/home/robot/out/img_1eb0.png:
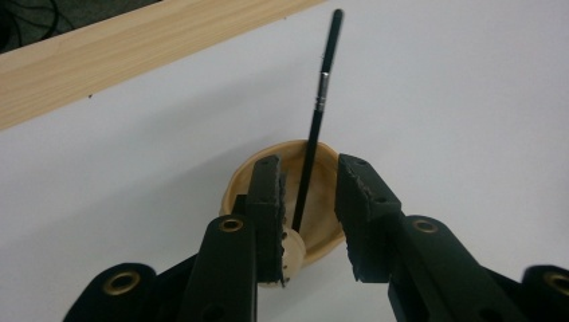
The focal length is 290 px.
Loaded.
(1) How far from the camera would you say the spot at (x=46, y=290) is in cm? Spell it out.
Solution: Twenty centimetres.
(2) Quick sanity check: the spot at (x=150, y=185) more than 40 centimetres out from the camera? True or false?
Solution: False.
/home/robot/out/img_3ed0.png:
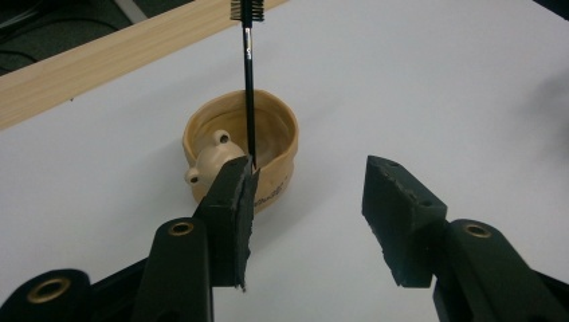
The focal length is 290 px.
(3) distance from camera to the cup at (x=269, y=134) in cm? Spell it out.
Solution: Twenty-four centimetres.
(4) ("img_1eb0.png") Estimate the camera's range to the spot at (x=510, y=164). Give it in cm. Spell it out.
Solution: Twenty-seven centimetres.
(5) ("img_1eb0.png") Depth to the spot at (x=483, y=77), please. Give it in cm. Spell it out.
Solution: Thirty-one centimetres.
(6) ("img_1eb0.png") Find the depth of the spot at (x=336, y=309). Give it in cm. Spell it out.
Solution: Twenty-one centimetres.
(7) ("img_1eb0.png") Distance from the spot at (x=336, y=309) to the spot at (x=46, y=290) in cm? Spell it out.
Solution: Twenty centimetres.
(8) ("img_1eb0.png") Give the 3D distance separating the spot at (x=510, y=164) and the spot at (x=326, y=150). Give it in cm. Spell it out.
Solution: Twenty-two centimetres.
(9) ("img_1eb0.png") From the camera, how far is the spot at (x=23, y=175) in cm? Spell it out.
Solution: Twenty-two centimetres.
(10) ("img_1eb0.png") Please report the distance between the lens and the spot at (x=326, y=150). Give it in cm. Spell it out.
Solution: Seventeen centimetres.
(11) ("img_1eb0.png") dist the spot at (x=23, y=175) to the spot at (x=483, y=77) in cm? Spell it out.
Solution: Forty-three centimetres.
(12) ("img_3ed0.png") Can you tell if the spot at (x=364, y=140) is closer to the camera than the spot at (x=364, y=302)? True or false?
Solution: False.
